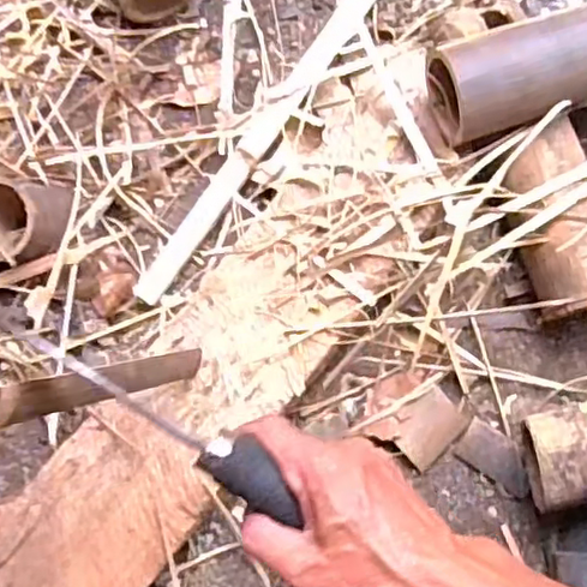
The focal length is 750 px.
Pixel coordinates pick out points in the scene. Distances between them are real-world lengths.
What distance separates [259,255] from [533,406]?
0.274 metres

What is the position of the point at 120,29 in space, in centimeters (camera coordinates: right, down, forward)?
(-16.4, -25.6, 74.6)

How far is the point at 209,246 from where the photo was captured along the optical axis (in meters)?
0.689

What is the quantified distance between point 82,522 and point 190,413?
0.385 ft

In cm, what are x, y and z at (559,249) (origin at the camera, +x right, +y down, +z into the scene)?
(21.6, -3.6, 58.4)

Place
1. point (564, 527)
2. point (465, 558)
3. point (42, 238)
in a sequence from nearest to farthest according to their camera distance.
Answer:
point (465, 558), point (564, 527), point (42, 238)

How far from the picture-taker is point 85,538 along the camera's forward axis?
62.7 cm

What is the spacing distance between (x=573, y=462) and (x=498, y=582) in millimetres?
238

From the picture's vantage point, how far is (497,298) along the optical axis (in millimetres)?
653

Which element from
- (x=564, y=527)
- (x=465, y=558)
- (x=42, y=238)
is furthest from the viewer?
(x=42, y=238)

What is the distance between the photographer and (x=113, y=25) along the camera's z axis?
746 millimetres

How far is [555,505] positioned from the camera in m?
0.562

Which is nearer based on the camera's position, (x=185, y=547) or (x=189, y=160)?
(x=185, y=547)

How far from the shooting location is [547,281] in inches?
24.22

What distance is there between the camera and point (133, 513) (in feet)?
2.064

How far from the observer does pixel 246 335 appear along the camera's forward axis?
2.054 ft

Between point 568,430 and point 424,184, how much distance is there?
0.751 ft

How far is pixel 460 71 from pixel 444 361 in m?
0.251

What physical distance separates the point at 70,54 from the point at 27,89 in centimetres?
5.1

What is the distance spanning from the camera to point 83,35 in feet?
2.434

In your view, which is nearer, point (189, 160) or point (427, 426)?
point (427, 426)

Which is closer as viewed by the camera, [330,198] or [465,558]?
[465,558]

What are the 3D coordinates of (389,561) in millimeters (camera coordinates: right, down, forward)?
(47, 128, 360)
